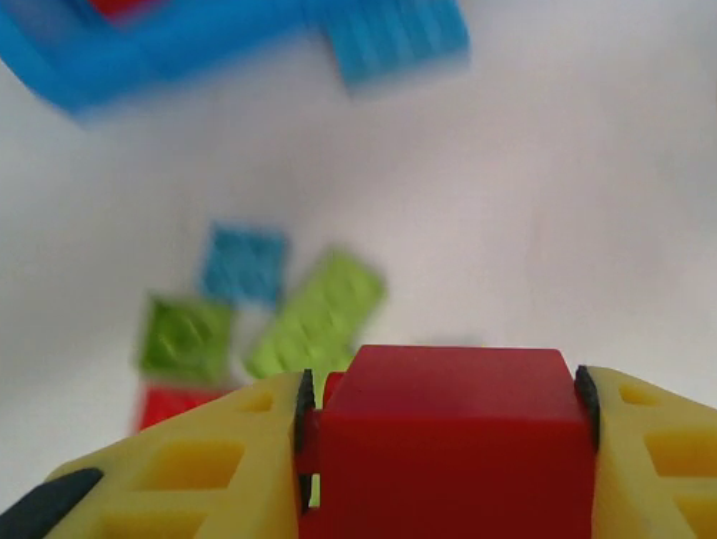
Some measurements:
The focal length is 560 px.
The camera is staying still. Which way should the lime-green lego at (186, 335) move so it's centred from side to side in the photo? Answer: Right
Fingers open to 0.02 m. Is the lime-green lego at (186, 335) narrow enough for them? Answer: No
